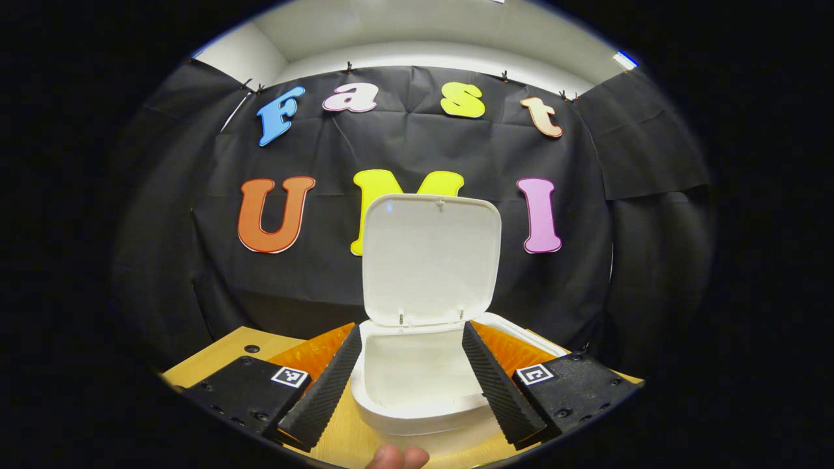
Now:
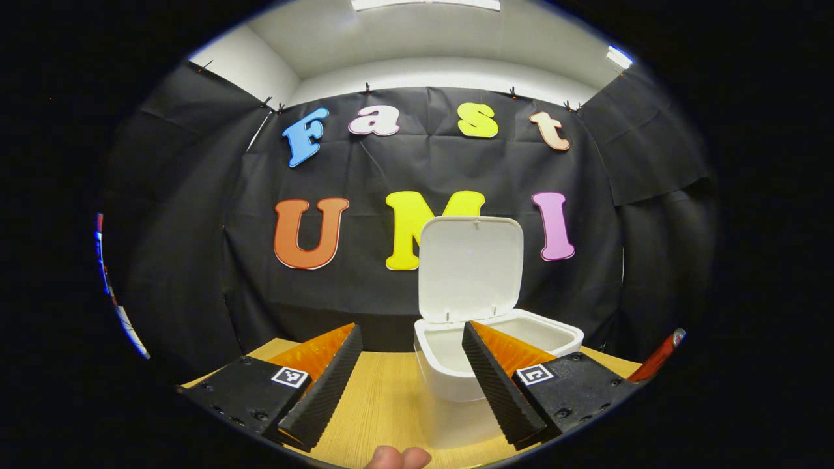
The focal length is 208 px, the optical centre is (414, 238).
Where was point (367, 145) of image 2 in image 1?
[339, 122]
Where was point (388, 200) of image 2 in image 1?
[356, 179]
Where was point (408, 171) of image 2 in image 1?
[381, 149]
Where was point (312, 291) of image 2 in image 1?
[274, 277]
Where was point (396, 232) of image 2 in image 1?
[362, 214]
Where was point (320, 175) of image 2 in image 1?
[290, 154]
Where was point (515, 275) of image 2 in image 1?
[489, 267]
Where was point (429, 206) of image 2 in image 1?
[400, 186]
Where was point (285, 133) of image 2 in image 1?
[260, 112]
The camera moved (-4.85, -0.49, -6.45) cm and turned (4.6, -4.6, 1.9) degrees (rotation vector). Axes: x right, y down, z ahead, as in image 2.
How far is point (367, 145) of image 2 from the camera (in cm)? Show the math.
Same point in image 1: (339, 122)
Lens distortion: too large to triangulate
Depth by eye: about 73.7 cm
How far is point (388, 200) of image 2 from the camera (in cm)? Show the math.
Same point in image 1: (356, 179)
Lens distortion: too large to triangulate
Depth by eye: about 70.1 cm
